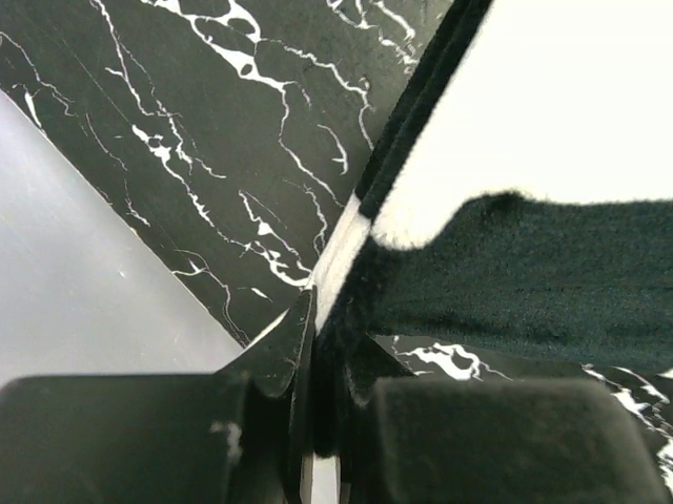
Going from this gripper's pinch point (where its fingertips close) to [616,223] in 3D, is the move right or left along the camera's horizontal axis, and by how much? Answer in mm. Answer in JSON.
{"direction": "right", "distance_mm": 125}

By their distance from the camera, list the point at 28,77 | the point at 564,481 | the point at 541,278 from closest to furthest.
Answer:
the point at 564,481
the point at 541,278
the point at 28,77

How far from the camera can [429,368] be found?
236mm

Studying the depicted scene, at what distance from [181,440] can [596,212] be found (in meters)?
0.192

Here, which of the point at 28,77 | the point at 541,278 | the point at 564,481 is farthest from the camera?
the point at 28,77

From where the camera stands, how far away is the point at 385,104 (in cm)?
19.6

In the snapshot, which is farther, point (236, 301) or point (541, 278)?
point (236, 301)

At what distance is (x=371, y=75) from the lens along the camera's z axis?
19.3 centimetres

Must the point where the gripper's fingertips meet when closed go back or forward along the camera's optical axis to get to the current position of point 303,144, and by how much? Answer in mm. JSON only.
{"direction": "forward", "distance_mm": 60}

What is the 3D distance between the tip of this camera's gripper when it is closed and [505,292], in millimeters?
96

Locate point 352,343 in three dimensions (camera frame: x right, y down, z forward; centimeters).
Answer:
(0.6, 2.1, 9.8)

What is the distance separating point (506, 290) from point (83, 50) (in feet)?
0.818

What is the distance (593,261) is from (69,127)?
0.281 metres

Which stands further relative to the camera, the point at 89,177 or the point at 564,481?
the point at 89,177

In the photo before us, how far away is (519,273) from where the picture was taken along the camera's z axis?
0.618 ft

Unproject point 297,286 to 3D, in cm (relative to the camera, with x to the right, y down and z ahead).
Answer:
(-1.8, 1.8, 23.6)

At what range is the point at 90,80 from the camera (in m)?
0.221

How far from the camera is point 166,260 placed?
248mm

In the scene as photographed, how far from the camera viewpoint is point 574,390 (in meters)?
0.033

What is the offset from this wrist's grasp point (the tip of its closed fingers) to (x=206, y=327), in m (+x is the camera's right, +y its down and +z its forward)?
(-0.074, 0.026, 0.106)

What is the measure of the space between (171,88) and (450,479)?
0.230m

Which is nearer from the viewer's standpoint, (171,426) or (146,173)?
(171,426)

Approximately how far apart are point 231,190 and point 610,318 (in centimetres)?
20.1

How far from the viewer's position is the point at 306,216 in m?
0.222

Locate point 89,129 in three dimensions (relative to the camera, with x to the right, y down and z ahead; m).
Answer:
(-0.135, -0.071, 0.231)

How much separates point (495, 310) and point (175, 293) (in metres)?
0.184

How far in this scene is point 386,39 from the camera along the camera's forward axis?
187 mm
